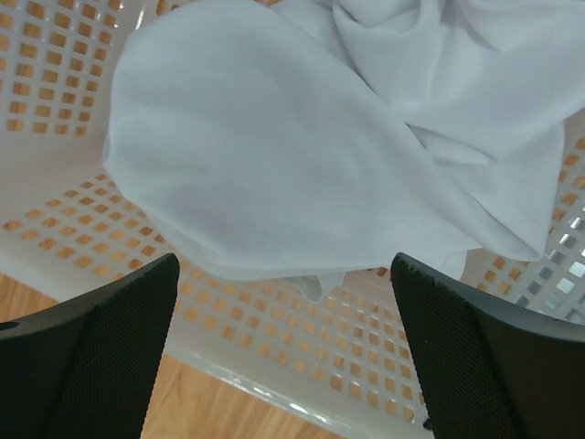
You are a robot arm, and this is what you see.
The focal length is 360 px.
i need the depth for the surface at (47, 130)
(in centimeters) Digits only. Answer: 21.0
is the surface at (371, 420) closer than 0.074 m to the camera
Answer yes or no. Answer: No.
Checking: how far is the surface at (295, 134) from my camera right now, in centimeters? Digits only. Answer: 19.5
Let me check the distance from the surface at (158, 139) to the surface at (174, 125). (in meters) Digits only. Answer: 0.011
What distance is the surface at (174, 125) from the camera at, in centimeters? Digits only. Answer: 18.1
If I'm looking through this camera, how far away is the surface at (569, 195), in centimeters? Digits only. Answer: 21.1
